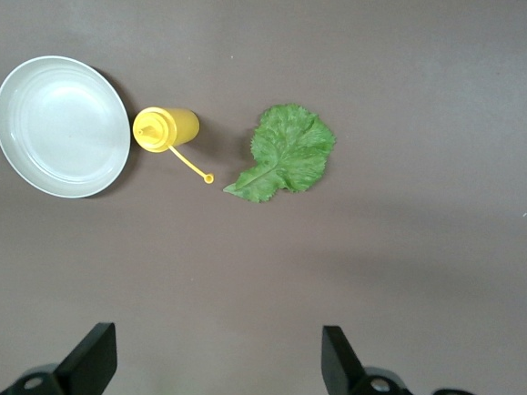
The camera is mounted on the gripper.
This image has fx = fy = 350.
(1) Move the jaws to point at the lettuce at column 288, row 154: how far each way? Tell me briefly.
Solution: I'd say 75 millimeters right and 92 millimeters up.
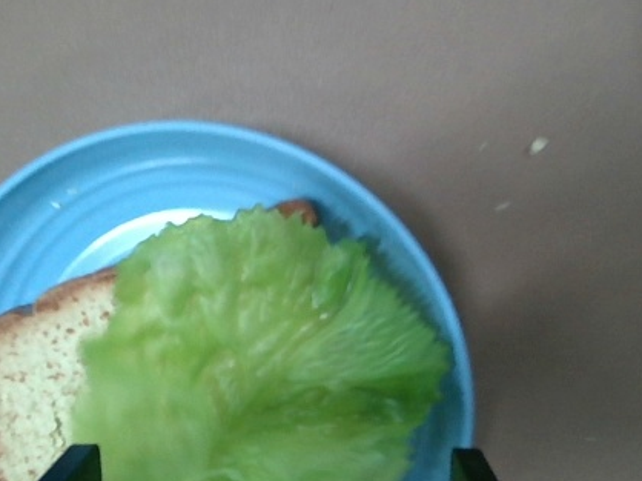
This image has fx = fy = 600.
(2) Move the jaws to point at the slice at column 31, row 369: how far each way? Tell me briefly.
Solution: I'd say 92 millimeters left and 10 millimeters up.
